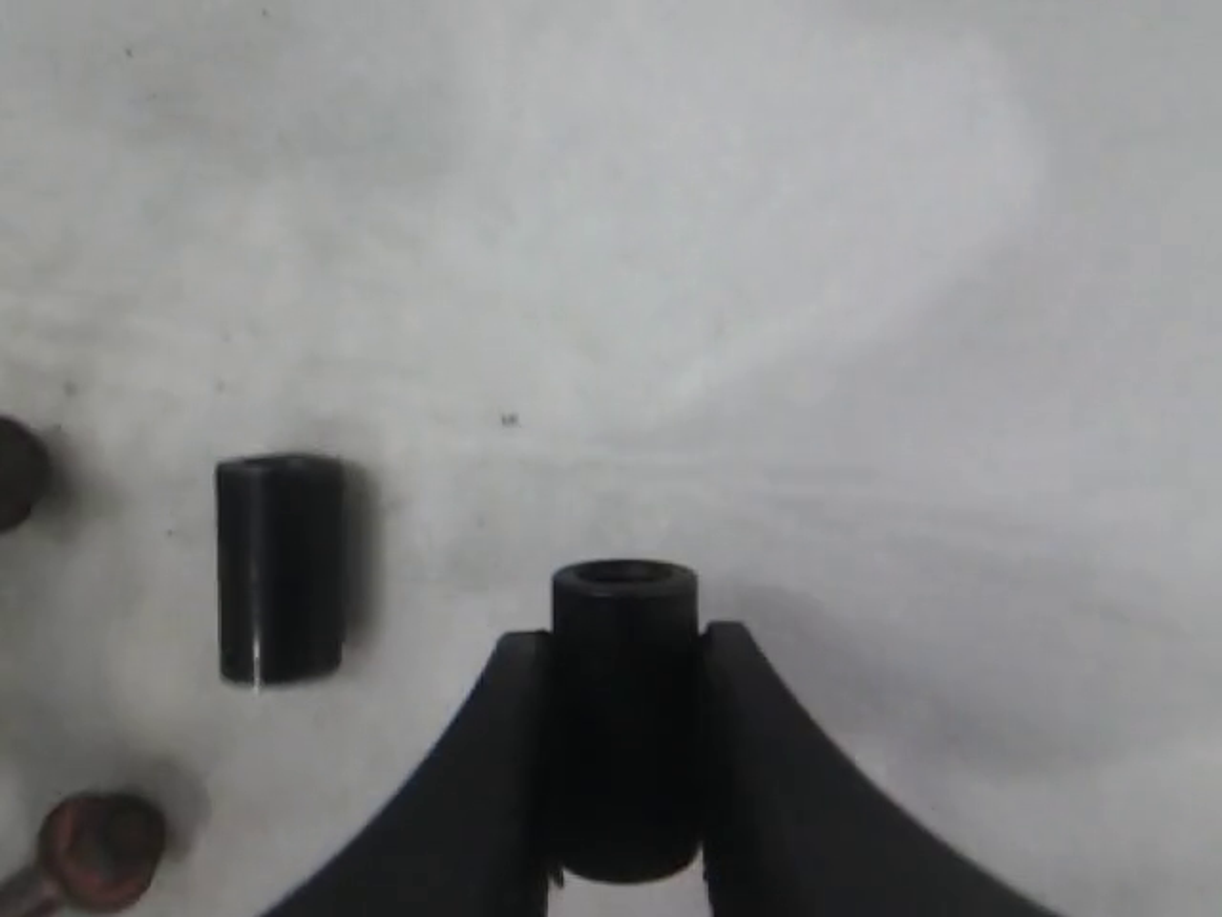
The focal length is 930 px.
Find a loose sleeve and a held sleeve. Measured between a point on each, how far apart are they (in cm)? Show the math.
Loose sleeve: at (281, 568), depth ≈ 16.6 cm
Held sleeve: at (627, 608), depth ≈ 10.5 cm
Difference across the image ≈ 6.1 cm
Depth difference = 16.6 − 10.5 = 6.1 cm
Straight-line distance = √(difference across the image² + depth difference²) = √(6.1² + 6.1²) = 8.6 cm
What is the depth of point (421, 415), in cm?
17.9
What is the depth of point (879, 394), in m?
0.170
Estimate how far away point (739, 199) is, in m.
0.170
